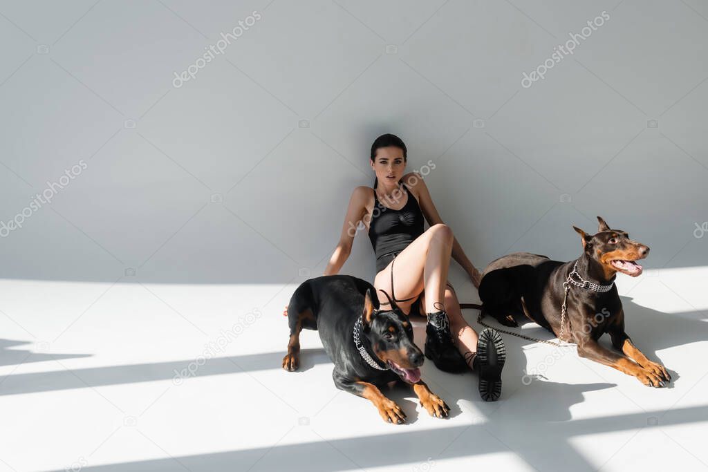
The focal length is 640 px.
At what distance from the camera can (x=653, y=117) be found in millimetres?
4156

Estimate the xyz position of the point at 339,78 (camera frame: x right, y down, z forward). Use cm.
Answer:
(-9, -95, 383)

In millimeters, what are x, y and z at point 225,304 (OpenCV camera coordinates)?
(-744, 395, 3672)

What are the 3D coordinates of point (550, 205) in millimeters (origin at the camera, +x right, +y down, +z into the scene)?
(1300, -201, 4207)

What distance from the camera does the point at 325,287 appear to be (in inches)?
120

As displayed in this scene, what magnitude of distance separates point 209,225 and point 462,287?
1.63 metres

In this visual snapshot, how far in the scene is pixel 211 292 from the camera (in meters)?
3.81

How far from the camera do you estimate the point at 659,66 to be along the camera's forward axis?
4066mm

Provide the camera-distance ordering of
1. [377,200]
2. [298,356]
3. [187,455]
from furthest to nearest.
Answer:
1. [377,200]
2. [298,356]
3. [187,455]

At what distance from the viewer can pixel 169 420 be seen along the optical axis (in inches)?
105

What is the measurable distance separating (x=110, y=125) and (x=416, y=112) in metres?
1.87

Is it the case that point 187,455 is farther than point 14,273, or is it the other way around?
point 14,273

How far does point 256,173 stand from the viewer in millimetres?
3988

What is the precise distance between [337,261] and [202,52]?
4.86ft

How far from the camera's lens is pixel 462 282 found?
155 inches

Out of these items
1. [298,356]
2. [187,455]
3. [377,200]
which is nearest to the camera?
[187,455]

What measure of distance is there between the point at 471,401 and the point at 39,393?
75.3 inches

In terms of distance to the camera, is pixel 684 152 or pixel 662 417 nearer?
pixel 662 417

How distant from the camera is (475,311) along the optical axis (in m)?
3.57

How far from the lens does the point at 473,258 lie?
420cm

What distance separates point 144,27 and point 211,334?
72.1 inches

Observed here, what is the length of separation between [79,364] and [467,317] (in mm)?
1997
